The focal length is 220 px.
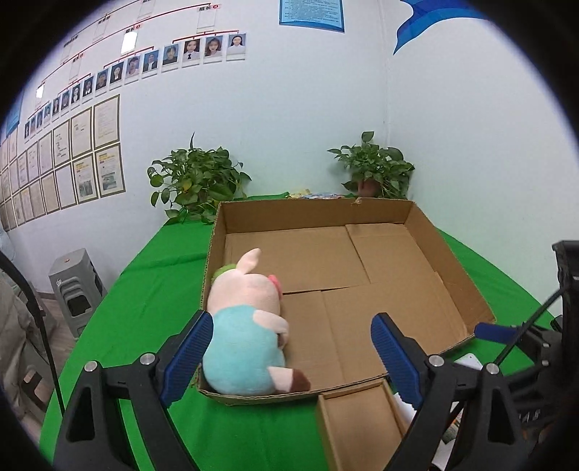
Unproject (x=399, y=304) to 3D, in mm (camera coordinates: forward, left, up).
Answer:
(351, -193, -96)

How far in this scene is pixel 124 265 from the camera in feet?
4.165

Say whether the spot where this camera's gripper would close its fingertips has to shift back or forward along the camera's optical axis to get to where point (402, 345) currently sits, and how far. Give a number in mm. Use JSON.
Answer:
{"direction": "back", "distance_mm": 51}

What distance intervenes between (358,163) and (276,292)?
982 millimetres

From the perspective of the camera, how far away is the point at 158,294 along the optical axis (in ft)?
1.380

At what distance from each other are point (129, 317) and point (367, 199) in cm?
56.8

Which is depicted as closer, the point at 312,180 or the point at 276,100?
the point at 276,100

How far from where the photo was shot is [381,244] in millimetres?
463

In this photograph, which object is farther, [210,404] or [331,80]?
[331,80]

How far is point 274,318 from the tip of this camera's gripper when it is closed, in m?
0.105

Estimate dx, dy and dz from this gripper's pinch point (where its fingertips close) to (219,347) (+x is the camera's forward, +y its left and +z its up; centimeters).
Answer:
(7.1, 7.1, -6.4)

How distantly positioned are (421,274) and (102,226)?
173.3 cm

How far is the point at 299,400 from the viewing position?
240mm

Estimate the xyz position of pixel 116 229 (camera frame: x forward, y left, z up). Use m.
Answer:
(1.154, 1.163, 0.131)

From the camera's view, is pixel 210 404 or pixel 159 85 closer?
pixel 210 404

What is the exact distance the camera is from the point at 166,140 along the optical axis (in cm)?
99.2

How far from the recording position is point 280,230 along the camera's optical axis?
0.473m

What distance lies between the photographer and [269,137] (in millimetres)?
1090

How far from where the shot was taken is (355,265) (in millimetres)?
415

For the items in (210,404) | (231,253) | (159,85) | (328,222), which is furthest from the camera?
(159,85)

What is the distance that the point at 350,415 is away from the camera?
0.172 m

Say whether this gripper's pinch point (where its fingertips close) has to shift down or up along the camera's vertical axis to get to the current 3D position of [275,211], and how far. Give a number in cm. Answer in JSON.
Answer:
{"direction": "up", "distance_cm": 11.3}

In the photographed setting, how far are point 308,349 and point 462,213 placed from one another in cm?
82.8

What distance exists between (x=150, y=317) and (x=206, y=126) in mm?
1040

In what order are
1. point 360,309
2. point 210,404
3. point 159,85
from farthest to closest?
point 159,85 > point 360,309 > point 210,404

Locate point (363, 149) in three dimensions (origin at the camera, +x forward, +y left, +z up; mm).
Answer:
(1058, -394, 536)

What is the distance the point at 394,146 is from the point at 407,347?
1319 mm
